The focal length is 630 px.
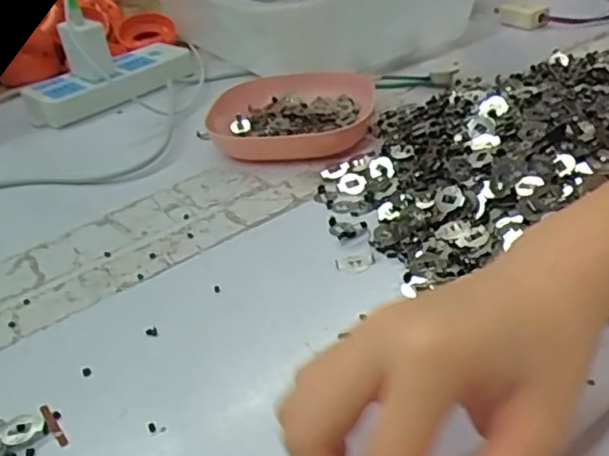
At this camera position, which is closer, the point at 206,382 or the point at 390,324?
the point at 390,324

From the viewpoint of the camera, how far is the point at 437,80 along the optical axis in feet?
1.870

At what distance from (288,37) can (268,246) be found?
250 millimetres

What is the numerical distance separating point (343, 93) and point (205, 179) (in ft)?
0.541

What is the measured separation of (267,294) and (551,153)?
0.188 metres

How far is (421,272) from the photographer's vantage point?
34.7 cm

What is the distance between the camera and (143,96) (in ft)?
2.125

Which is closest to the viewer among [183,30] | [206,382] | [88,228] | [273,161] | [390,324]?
[390,324]

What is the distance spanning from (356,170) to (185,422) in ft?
0.780

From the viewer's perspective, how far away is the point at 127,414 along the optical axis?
0.950 feet

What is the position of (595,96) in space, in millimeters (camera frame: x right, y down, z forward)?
(200, -91, 433)

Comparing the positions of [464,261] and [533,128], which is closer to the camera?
[464,261]

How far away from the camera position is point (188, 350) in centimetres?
32.1

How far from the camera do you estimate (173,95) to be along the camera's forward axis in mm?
657

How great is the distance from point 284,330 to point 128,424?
8.8 centimetres

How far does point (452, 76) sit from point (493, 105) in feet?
0.481

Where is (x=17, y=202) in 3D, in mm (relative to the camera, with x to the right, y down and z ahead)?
(-226, -20, 495)

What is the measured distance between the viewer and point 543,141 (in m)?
0.385

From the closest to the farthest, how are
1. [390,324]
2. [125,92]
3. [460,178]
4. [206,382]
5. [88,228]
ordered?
1. [390,324]
2. [206,382]
3. [460,178]
4. [88,228]
5. [125,92]

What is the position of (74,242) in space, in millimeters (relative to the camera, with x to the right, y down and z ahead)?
(-155, 10, 423)

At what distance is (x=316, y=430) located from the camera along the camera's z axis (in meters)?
0.189

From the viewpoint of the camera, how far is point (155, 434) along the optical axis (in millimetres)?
277

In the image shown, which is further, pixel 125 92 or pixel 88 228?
pixel 125 92
